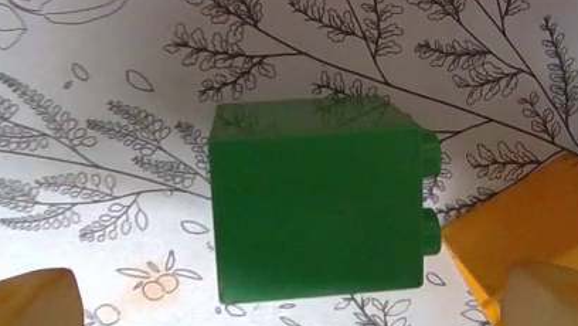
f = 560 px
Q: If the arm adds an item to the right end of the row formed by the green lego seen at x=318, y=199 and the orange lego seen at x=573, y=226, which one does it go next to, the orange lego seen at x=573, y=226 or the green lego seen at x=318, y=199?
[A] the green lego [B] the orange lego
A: [B]
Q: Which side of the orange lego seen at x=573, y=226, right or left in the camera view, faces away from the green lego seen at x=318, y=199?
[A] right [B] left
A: [A]
